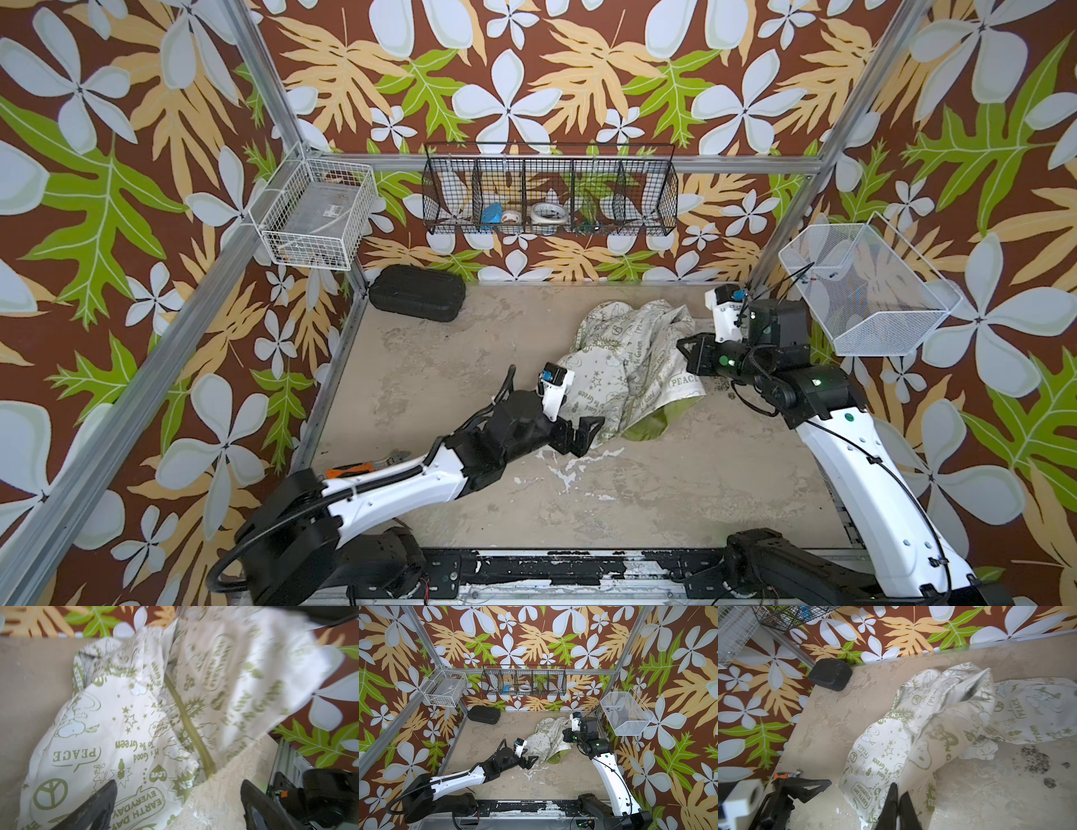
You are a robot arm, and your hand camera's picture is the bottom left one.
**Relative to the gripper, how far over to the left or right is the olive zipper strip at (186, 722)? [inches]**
0.6 in right.

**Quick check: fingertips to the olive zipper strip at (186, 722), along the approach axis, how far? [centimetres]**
12.7 cm.

